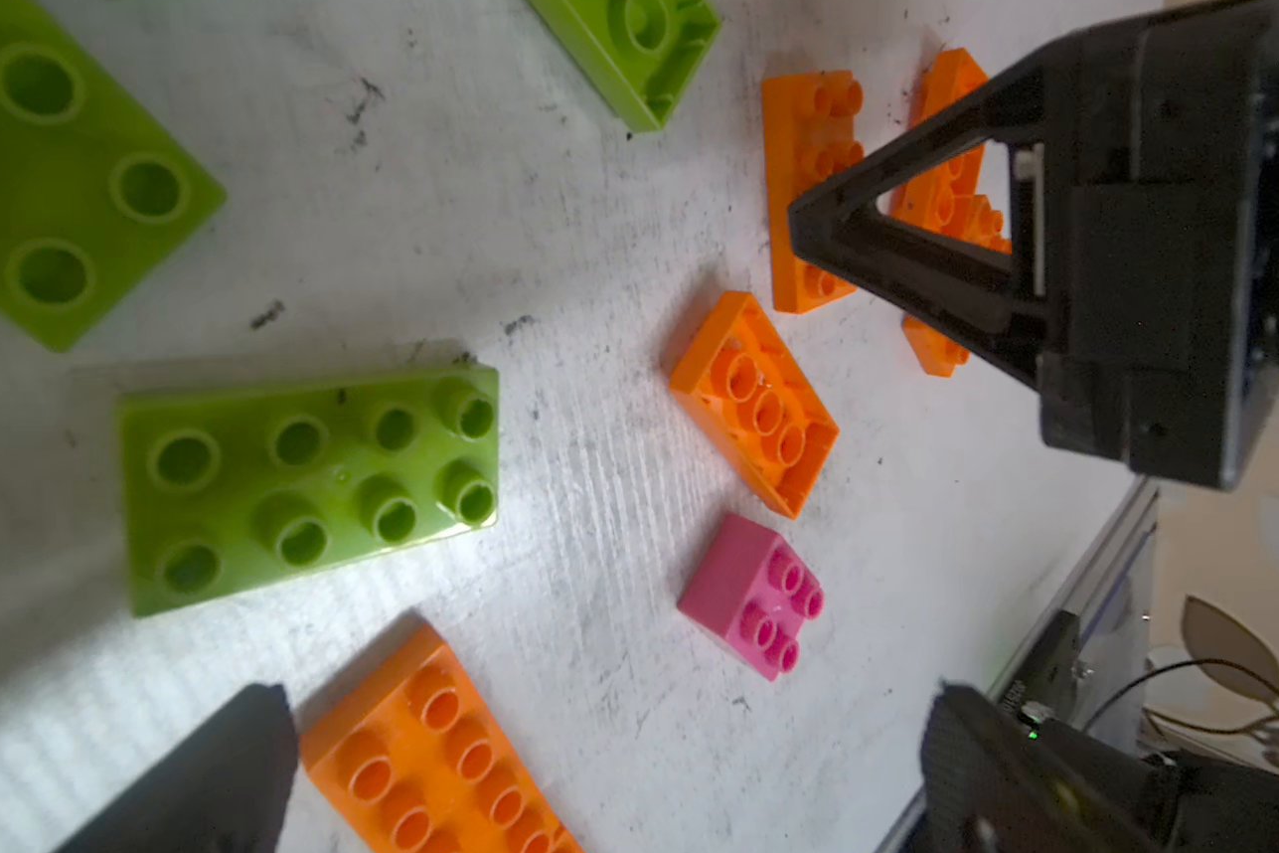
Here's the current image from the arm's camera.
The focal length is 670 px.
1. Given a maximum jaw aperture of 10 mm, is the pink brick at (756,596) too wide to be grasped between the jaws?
Yes
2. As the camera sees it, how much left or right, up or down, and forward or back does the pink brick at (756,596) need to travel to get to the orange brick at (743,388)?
Left: 4 mm; up: 54 mm; back: 1 mm
